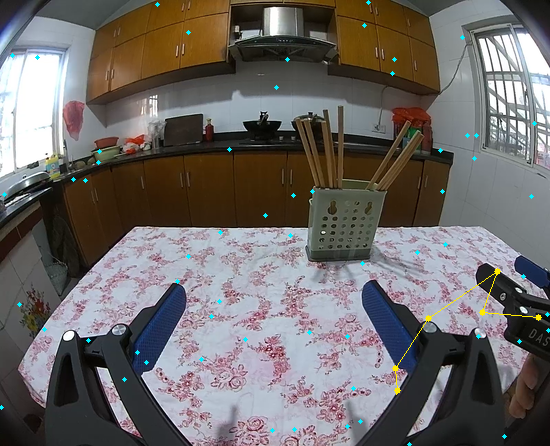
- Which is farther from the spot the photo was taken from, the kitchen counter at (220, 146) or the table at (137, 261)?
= kitchen counter
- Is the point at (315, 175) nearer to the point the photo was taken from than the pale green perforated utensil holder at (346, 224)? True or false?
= True
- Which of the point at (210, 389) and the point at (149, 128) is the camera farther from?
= point at (149, 128)
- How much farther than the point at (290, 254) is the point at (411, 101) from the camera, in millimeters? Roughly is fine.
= 1304
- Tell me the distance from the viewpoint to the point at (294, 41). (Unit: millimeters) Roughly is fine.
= 1197
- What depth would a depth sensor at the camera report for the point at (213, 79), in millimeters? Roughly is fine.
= 1679
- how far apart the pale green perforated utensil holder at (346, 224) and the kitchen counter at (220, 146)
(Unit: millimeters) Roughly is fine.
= 1378
